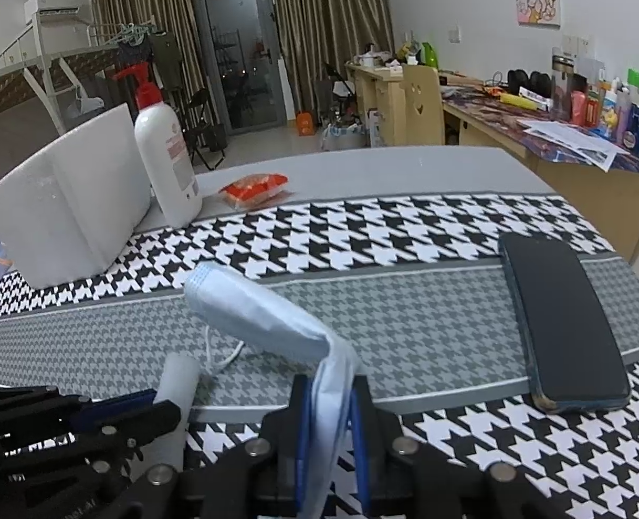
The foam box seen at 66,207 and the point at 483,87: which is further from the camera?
the point at 483,87
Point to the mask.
276,322
